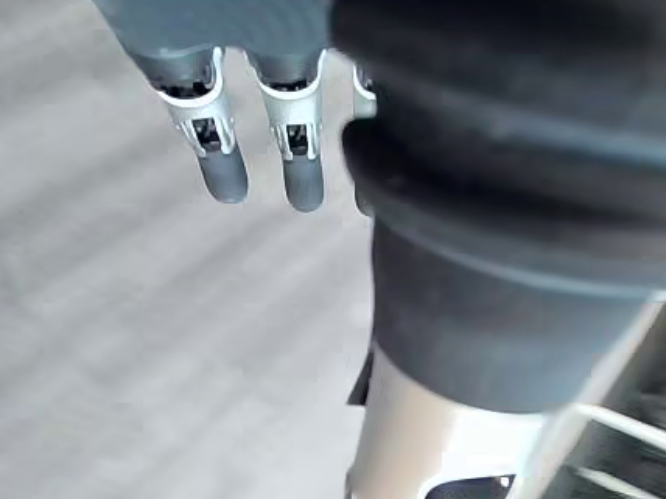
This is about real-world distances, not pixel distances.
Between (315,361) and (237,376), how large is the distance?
0.545 ft

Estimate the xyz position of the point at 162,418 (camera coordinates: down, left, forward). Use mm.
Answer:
(262, 262, 722)

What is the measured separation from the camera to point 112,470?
0.69 m

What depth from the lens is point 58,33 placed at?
57.2 cm

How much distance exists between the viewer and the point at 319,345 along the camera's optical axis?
90.1 cm

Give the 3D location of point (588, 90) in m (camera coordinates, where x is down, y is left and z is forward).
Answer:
(-0.020, -0.032, 0.060)

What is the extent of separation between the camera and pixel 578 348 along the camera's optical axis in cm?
10.5

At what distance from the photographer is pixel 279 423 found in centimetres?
87.5

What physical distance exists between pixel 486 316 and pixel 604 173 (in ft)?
0.12

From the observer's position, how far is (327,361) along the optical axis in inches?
36.29

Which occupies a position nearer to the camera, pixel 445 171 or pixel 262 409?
pixel 445 171

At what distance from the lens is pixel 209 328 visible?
2.440 feet

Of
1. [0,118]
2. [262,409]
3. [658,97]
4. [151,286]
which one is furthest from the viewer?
[262,409]

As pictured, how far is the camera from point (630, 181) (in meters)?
0.07

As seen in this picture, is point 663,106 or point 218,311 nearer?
point 663,106

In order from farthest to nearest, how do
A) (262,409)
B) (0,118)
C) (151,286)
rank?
(262,409)
(151,286)
(0,118)

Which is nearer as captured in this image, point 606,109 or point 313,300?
point 606,109

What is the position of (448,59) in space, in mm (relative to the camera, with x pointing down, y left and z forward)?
(-24, -15, 63)

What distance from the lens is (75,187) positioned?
60.1 cm

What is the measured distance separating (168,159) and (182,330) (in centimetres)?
24.9

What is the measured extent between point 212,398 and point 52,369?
24.2 centimetres

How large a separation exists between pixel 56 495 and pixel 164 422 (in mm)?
160

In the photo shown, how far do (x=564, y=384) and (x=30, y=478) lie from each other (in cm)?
73.1
